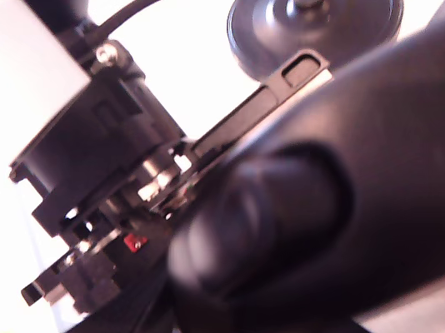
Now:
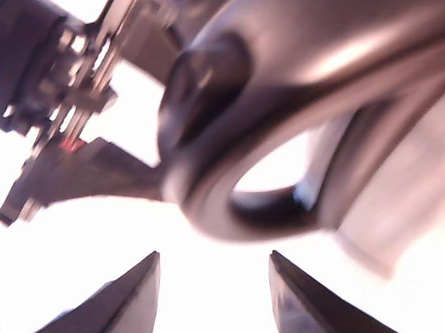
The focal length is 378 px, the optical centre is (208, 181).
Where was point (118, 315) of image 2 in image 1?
on the gripper
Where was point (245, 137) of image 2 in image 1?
moved
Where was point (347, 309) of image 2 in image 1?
on the gripper
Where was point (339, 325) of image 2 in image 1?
on the gripper
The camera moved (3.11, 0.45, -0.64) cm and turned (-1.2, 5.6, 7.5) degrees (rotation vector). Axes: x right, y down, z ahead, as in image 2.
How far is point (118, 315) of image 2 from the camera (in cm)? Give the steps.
In image 1: it moves with the camera, so can't triangulate
Estimated depth ≈ 8.8 cm
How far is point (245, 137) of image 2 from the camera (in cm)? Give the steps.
In image 1: it moved, so can't triangulate
Estimated depth ≈ 11.6 cm
